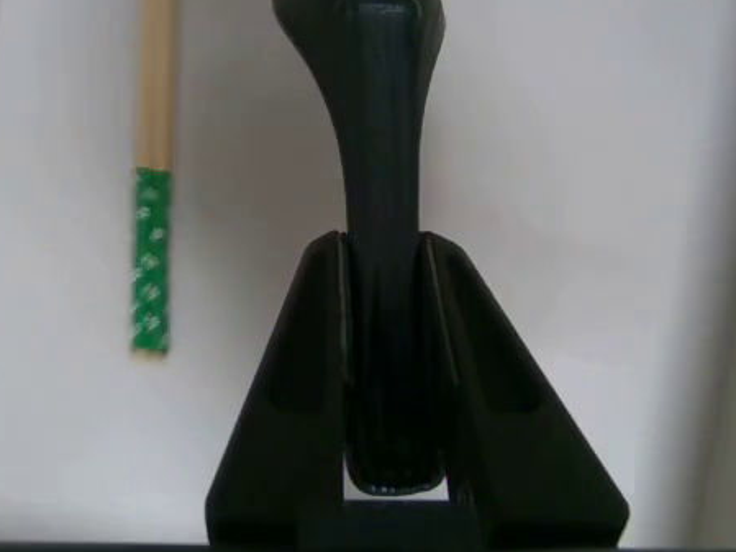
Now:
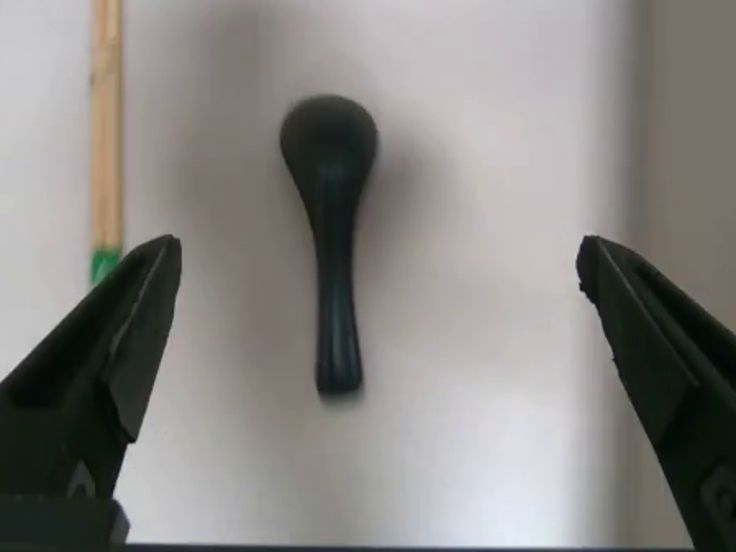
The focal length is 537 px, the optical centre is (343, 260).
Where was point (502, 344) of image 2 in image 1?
[581, 310]
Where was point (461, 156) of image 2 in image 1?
[562, 93]
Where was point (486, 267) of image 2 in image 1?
[573, 224]
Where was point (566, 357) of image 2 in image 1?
[649, 330]
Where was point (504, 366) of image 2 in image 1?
[580, 334]
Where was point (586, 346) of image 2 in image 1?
[672, 320]
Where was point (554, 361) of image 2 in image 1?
[636, 333]
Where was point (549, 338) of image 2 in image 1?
[634, 307]
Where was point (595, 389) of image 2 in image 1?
[677, 366]
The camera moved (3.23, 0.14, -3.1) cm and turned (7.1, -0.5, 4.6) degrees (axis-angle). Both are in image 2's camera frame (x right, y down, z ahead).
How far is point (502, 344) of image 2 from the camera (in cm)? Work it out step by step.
Same point in image 1: (581, 310)
Lens distortion: small
Corrected for the turn = (581, 310) rotated by (-7.1, 0.5, -4.6) degrees = (597, 358)
Parallax in x = 597 - 502 = 95 px
Pixels from centre = 597 - 343 = 254 px
Depth = (focal length * move right - pixels from centre * move ahead) / parallax = (537 * 3.23 - 254 * (-3.1)) / 95 = (1734.51 - (-787.4)) / 95 = 2521.91 / 95 = 26.5 cm
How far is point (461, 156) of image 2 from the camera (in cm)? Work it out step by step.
Same point in image 1: (562, 93)
Lens distortion: small
Corrected for the turn = (562, 93) rotated by (-7.1, 0.5, -4.6) degrees = (549, 147)
Parallax in x = 549 - 461 = 88 px
Pixels from centre = 549 - 343 = 206 px
Depth = (focal length * move right - pixels from centre * move ahead) / parallax = (537 * 3.23 - 206 * (-3.1)) / 88 = (1734.51 - (-638.6)) / 88 = 2373.11 / 88 = 27.0 cm
